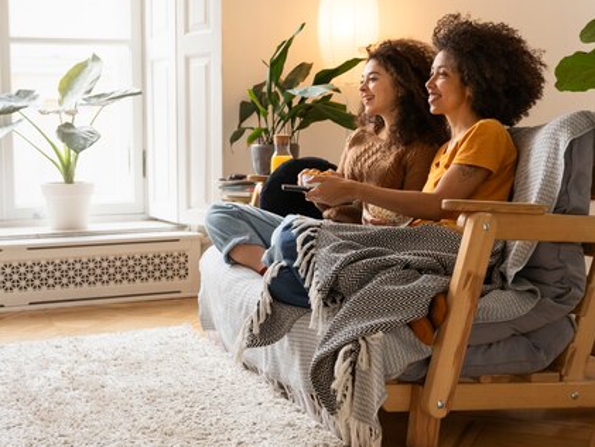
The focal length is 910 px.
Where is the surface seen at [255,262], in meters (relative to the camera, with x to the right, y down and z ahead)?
(-0.14, 0.13, 3.10)

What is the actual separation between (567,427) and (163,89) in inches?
112

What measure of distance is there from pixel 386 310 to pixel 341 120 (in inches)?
71.5

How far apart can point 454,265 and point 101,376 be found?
4.15 ft

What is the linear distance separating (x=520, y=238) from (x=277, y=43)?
2351mm

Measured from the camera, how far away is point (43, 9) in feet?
15.3

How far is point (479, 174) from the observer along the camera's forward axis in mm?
2587

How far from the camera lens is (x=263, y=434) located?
2.47 metres

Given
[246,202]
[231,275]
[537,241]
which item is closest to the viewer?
[537,241]

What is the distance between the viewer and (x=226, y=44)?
432cm

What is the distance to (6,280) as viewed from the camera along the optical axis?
4171mm

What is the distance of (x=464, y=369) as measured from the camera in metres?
2.44

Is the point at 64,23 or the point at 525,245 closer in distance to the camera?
the point at 525,245

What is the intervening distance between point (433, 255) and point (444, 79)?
1.97 feet

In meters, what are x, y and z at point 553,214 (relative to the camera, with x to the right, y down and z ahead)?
(0.68, -0.02, 2.43)

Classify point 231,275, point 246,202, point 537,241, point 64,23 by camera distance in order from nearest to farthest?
point 537,241 → point 231,275 → point 246,202 → point 64,23

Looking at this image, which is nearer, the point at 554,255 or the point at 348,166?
the point at 554,255

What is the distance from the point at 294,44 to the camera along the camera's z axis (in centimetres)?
446

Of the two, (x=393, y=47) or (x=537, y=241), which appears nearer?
(x=537, y=241)

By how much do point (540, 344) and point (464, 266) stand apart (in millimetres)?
396

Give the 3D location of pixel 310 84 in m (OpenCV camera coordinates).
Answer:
(0.06, -0.68, 4.41)

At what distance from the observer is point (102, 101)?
440 cm

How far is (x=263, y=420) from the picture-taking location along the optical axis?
2.58m
